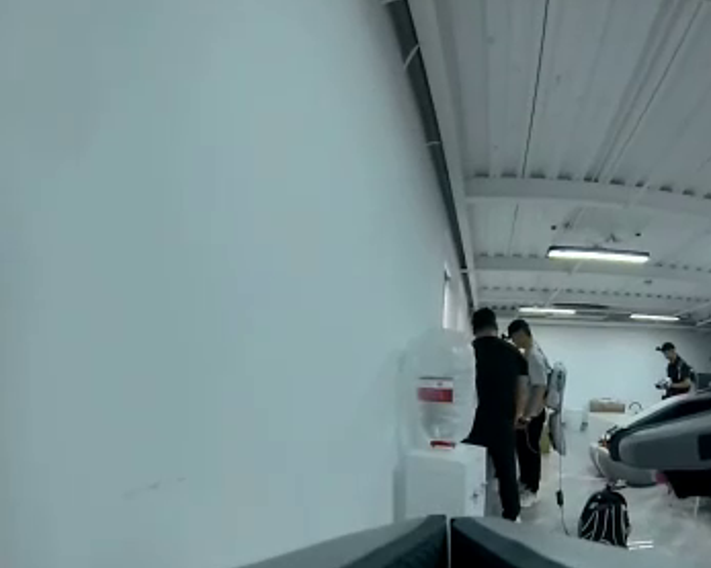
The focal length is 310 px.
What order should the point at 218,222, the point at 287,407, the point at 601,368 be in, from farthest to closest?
the point at 601,368
the point at 287,407
the point at 218,222

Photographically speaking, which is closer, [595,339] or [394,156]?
[394,156]

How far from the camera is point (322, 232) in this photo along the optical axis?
88.0cm

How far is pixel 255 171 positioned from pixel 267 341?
0.332 meters

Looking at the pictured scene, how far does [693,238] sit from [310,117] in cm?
458.0

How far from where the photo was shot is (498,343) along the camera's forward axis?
1.997m

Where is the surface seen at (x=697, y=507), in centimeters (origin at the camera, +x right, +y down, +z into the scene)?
(293.1, 181.4, 112.5)

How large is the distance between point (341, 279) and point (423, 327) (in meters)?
1.221

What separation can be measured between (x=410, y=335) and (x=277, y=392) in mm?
1182

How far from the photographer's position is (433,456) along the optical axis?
113.7cm

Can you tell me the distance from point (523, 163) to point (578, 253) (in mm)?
1395

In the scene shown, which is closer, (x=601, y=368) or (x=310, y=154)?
(x=310, y=154)

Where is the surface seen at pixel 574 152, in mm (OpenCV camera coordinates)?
(1753, -1243, 2224)

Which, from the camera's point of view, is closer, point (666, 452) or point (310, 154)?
point (666, 452)

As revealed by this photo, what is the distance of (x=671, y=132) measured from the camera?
5.249 feet

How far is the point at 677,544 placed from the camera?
0.858 metres

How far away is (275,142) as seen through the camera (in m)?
0.697

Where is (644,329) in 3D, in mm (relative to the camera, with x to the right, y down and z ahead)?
(4320, 434, 3364)

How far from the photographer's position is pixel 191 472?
40.1cm

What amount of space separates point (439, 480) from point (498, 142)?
256.9 centimetres

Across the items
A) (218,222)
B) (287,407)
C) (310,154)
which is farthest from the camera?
(310,154)

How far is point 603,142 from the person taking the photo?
2004 mm

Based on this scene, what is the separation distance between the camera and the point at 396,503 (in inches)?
46.23
